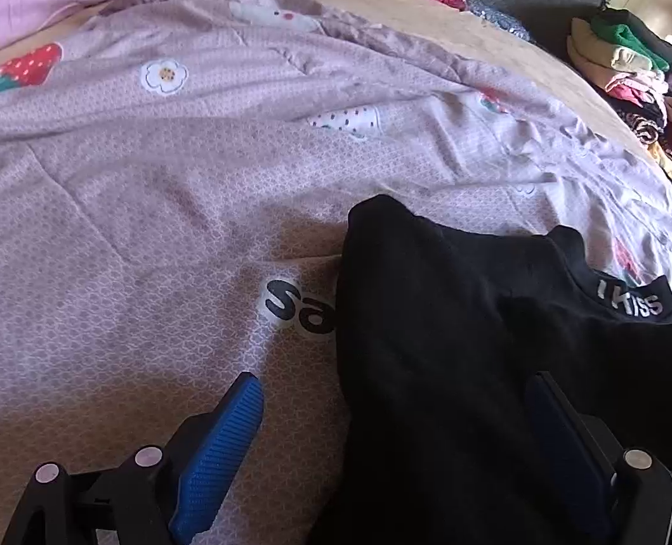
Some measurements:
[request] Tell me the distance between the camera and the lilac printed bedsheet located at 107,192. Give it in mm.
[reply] 166 millimeters
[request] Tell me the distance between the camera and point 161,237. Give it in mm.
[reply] 162 millimeters
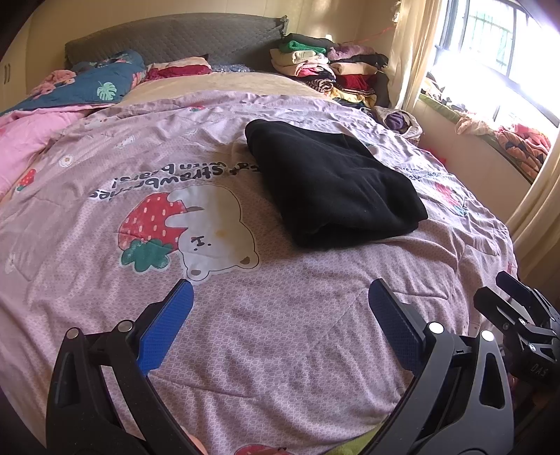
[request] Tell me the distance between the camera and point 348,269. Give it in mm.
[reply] 203 millimeters
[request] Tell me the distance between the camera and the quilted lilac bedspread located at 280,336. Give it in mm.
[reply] 150 millimeters
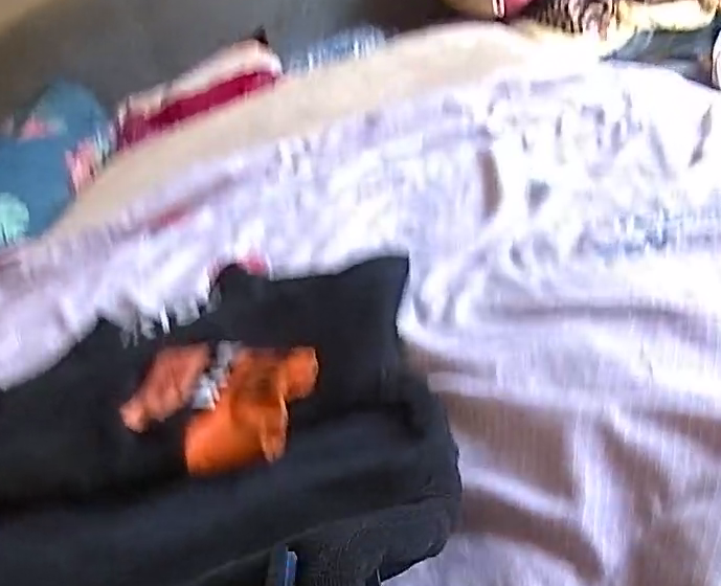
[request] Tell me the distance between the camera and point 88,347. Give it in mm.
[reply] 509 millimeters
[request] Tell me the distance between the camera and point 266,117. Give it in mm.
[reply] 1361 millimeters
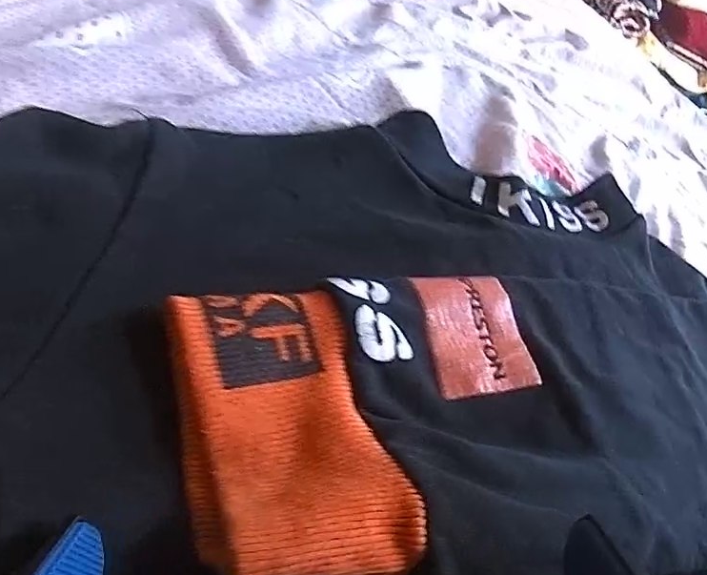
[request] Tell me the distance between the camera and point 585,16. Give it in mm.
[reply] 997 millimeters
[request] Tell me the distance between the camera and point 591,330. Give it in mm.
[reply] 226 millimeters
